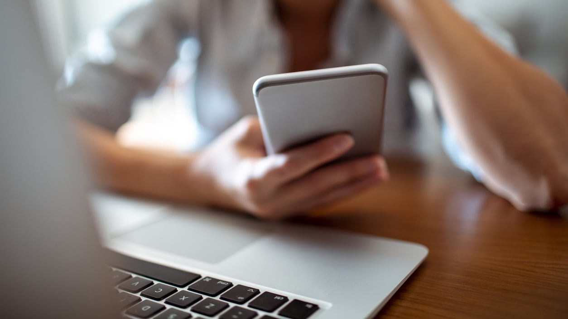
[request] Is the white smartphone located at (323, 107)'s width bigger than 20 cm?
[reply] No.
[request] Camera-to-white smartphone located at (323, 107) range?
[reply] 30.1 cm.
